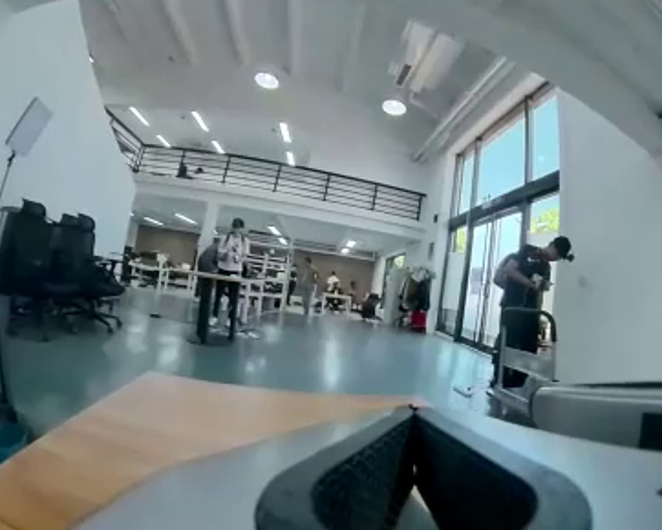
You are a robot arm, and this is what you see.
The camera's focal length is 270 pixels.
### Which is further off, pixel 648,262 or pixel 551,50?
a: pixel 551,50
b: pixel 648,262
b

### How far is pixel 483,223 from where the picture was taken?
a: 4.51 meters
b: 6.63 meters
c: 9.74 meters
a

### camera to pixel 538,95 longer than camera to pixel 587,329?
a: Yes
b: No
a

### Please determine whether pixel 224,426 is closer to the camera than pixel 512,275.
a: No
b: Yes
b

